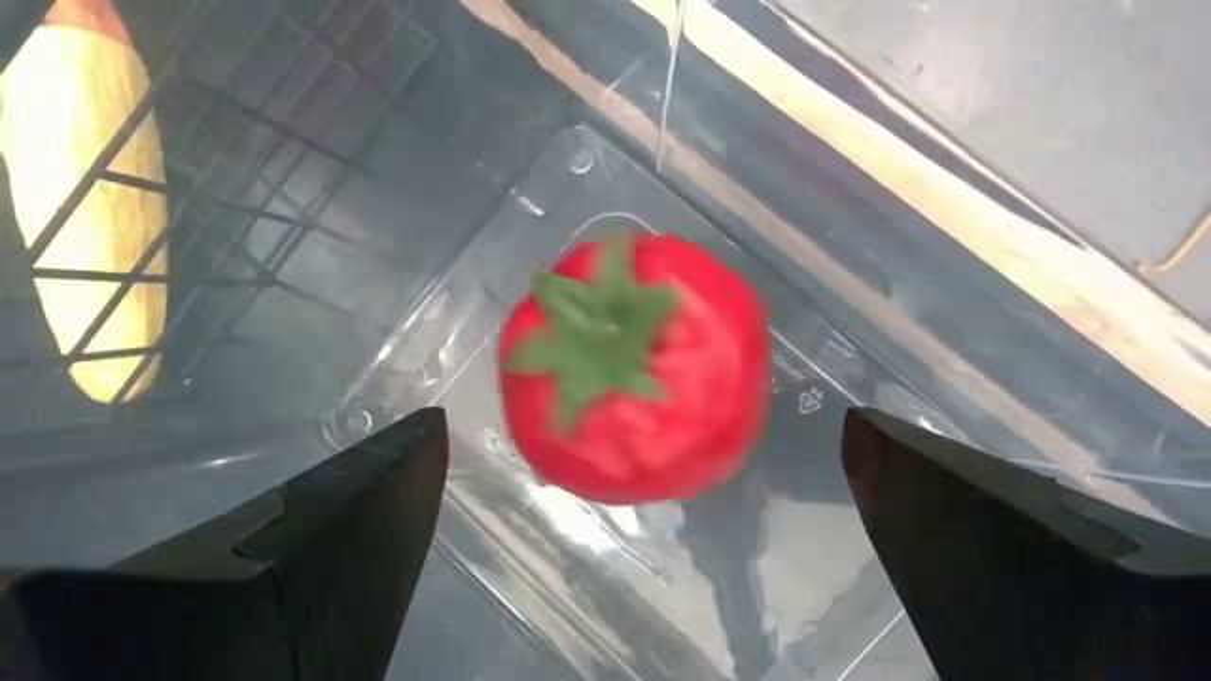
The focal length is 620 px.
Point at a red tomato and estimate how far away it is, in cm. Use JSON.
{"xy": [634, 369], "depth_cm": 13.0}
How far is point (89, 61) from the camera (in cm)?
19.0
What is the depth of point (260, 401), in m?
0.216
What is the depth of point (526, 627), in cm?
19.9
